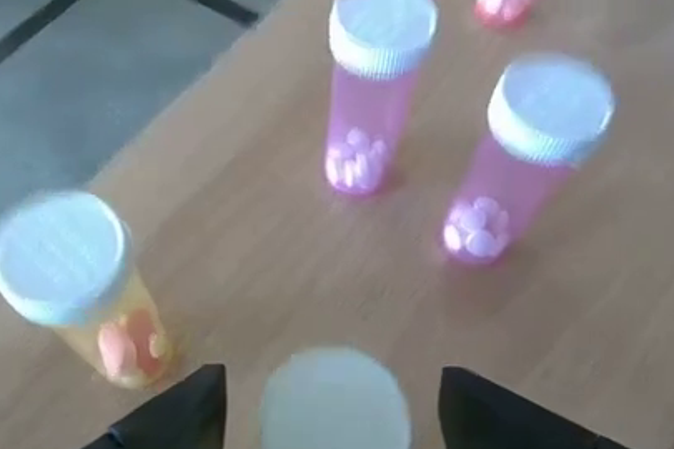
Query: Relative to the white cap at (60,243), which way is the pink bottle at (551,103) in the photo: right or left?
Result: right
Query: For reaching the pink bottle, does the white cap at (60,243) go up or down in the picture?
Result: up
